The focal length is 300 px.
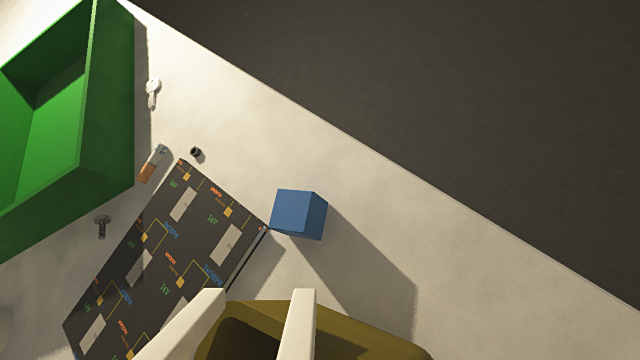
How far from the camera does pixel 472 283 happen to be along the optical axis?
0.17 metres

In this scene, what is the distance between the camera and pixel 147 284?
9.84 inches

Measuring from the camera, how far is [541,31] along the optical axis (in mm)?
859

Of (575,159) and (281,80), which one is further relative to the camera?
(281,80)

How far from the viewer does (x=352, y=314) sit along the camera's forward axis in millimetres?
186

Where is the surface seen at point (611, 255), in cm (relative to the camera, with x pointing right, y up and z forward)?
(62.1, -16.1, 63.2)

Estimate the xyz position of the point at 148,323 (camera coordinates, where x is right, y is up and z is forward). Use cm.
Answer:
(-13.6, -11.4, 23.5)

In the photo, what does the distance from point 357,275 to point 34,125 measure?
0.57 metres

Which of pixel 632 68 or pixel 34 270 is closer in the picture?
pixel 34 270

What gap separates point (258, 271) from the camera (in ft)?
0.73

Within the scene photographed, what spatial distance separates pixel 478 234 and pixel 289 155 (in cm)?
15.0

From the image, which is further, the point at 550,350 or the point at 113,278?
the point at 113,278

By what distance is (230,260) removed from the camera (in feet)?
0.74

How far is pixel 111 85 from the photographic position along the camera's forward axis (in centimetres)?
35.4

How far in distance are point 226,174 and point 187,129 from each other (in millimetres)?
87

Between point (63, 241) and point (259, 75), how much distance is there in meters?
1.08

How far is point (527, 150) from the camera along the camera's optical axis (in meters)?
0.77
